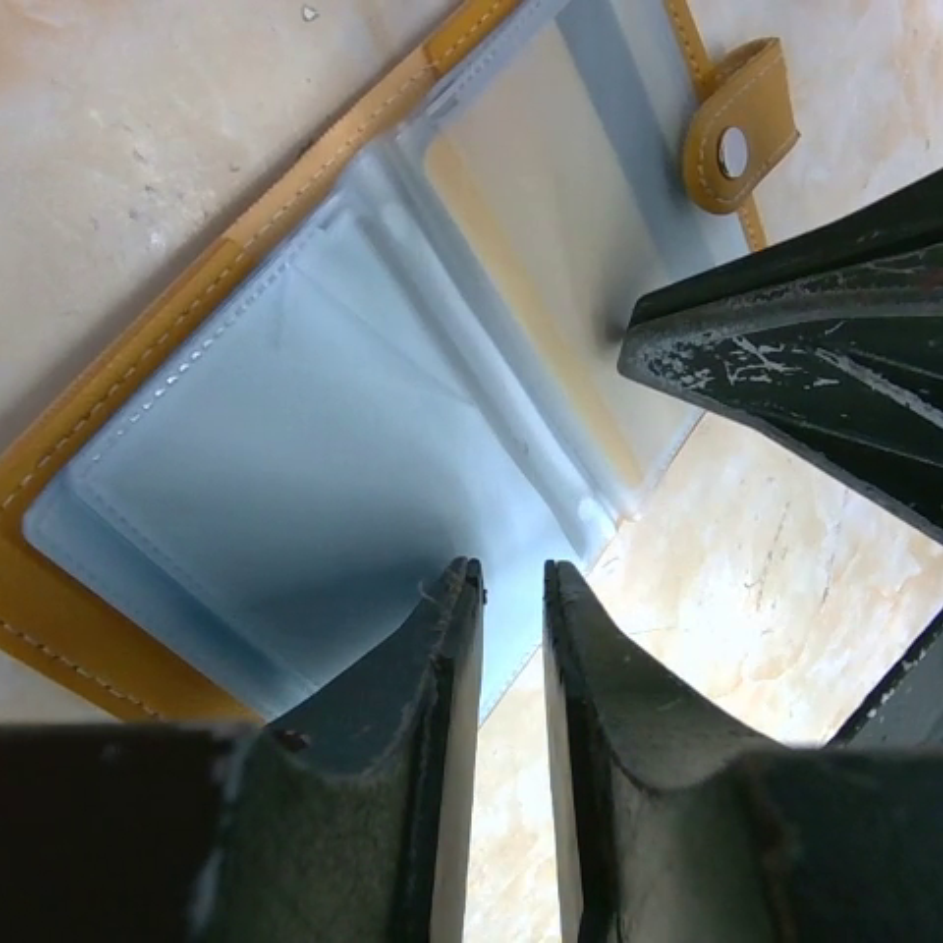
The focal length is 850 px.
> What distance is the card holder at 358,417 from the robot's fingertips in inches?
1.6 inches
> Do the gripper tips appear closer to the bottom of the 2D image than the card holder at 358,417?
yes
